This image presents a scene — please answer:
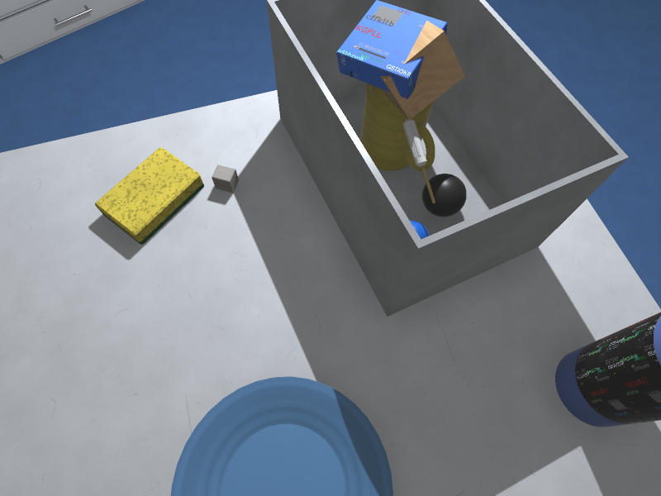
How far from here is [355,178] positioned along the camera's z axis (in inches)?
15.84

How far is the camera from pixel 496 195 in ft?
1.802

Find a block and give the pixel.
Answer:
[225, 178]

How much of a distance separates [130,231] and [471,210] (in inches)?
15.45

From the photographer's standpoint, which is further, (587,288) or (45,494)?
(587,288)

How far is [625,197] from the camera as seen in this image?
4.672 ft

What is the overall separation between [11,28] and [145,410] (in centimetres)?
170.1

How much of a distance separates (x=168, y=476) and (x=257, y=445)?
8.4cm

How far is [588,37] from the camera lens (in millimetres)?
1738

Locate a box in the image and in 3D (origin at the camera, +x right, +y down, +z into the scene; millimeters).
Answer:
(385, 47), at (54, -196, 441)

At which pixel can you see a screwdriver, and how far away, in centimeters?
[417,150], 46.2 centimeters

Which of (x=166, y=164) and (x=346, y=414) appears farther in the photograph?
(x=166, y=164)

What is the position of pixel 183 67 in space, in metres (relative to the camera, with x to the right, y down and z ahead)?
(-0.533, -0.653, 1.626)

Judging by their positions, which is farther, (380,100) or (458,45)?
(380,100)

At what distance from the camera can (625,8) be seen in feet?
5.959

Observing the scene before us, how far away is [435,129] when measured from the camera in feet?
1.942

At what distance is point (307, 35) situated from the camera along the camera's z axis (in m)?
0.497

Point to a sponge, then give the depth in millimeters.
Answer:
(150, 195), 512 millimeters

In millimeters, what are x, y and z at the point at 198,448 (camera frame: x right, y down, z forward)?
(-120, 183, 410)

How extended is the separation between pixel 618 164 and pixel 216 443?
0.429 meters

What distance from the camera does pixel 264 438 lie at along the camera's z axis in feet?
1.394
